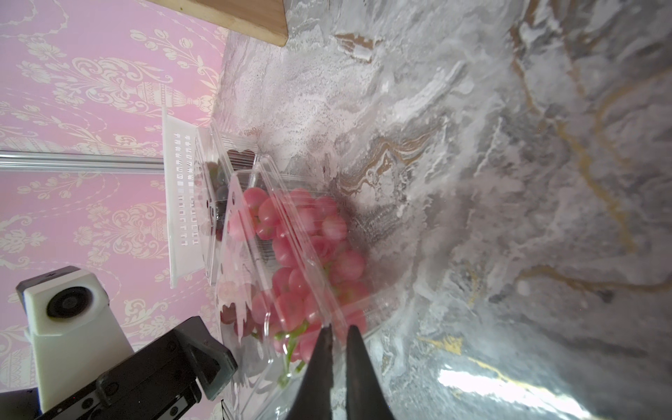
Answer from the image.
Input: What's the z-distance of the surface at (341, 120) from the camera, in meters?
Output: 0.177
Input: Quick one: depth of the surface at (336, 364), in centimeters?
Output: 10.6
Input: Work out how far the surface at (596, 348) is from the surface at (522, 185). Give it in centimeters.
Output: 5.3
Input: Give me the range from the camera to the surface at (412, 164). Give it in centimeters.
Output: 12.8
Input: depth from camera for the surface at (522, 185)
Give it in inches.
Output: 3.5
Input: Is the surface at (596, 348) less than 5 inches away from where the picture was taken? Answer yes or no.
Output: yes
